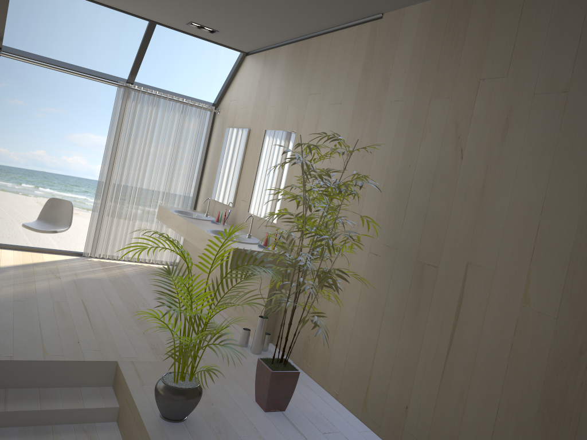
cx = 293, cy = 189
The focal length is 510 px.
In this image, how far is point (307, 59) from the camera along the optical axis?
467cm

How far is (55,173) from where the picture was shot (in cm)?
1506

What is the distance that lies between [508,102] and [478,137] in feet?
0.80

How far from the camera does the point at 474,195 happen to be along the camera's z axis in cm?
276

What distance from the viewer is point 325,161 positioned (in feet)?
13.4

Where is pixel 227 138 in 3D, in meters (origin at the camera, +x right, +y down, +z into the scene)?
(-0.78, -0.60, 5.99)

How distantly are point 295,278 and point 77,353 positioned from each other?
1.71m

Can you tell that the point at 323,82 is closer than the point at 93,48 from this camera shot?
Yes

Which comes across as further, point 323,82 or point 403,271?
point 323,82

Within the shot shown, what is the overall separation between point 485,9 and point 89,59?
568 inches

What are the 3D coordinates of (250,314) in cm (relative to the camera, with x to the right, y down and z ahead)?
(-38, 111, 447)

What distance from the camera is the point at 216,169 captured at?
20.3ft

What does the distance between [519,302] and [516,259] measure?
205mm

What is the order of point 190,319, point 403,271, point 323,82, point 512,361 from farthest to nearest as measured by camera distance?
point 323,82
point 403,271
point 190,319
point 512,361

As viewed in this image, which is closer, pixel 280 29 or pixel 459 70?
pixel 459 70

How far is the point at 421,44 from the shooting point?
335 cm

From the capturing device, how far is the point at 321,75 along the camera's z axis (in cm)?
440

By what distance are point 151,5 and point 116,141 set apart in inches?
69.1

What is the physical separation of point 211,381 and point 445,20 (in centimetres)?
276

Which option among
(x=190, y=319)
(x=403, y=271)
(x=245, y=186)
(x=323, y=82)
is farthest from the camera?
(x=245, y=186)

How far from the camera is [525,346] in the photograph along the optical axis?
235cm

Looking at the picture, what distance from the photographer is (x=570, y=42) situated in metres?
2.43

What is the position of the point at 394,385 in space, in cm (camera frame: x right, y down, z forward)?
(60, 117, 303)
